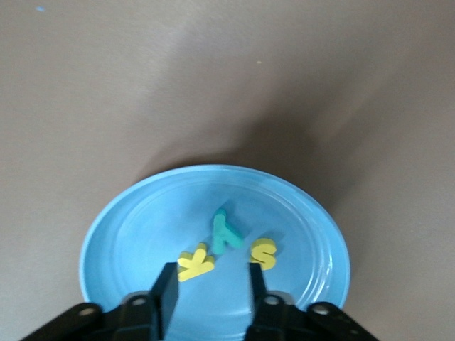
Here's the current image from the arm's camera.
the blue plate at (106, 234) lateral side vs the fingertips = Left
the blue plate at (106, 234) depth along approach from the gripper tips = 1.3in
